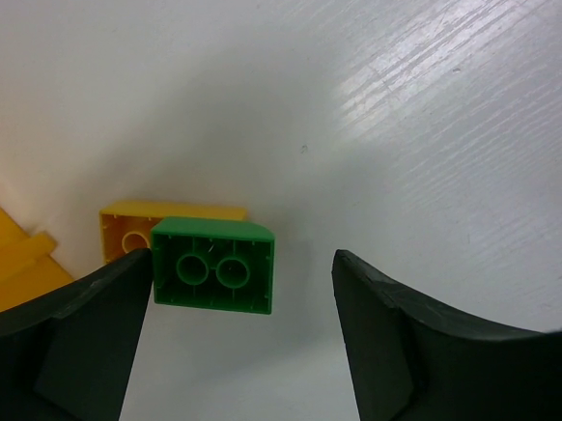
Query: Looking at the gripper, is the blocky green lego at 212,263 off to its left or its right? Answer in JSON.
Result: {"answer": "left"}
